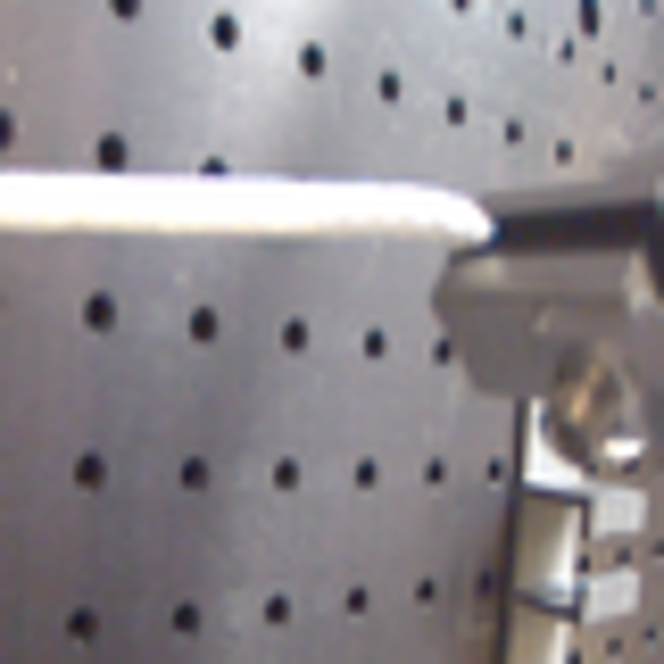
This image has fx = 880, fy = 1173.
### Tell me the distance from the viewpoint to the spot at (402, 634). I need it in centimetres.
approximately 23.1 centimetres

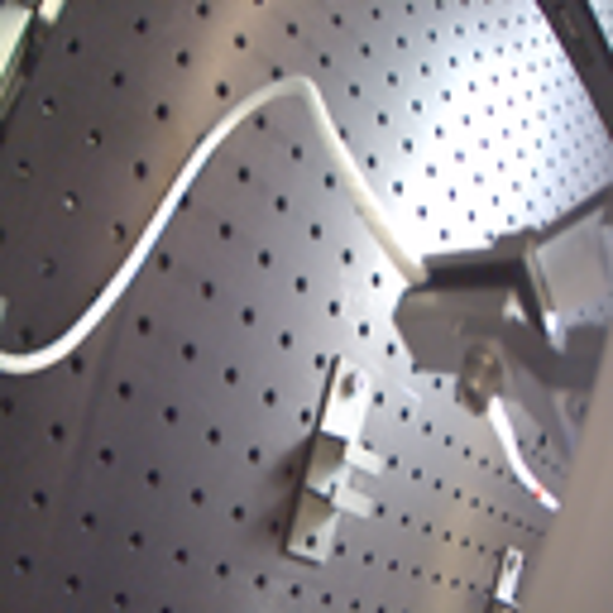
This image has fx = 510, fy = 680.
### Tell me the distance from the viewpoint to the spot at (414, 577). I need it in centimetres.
approximately 33.3 centimetres

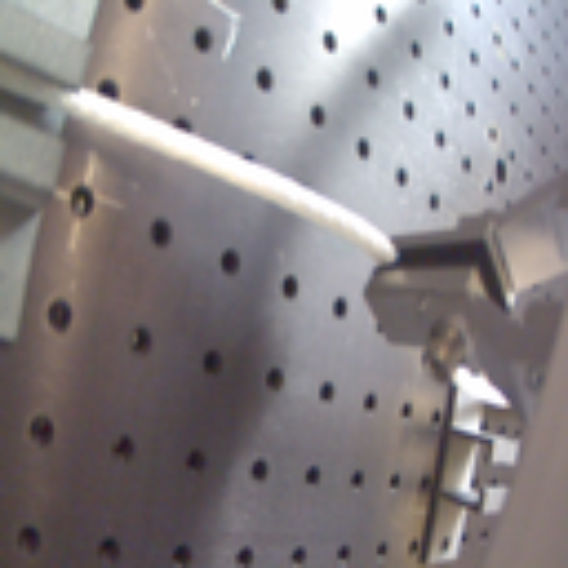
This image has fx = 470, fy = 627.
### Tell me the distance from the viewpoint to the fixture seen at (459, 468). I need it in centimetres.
approximately 22.6 centimetres

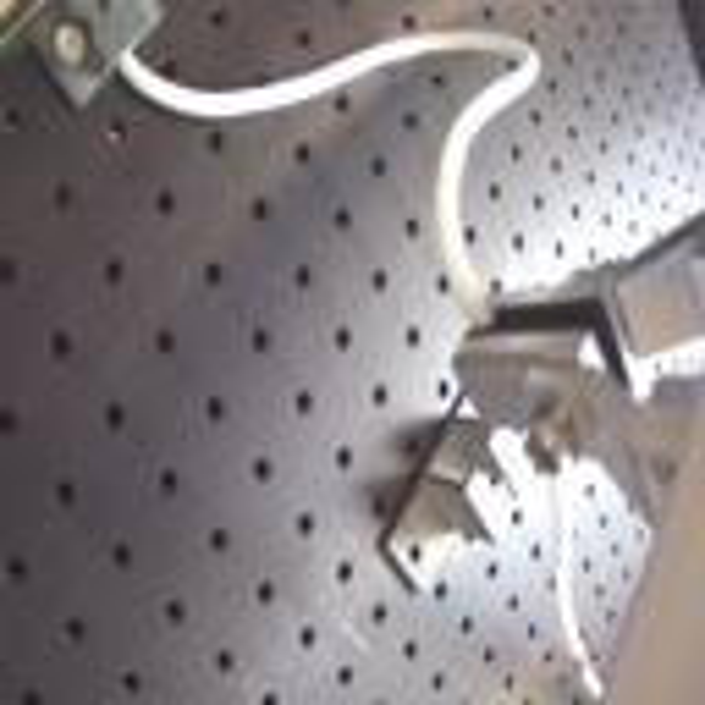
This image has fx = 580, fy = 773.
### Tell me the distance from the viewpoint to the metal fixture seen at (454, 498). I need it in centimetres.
approximately 23.3 centimetres

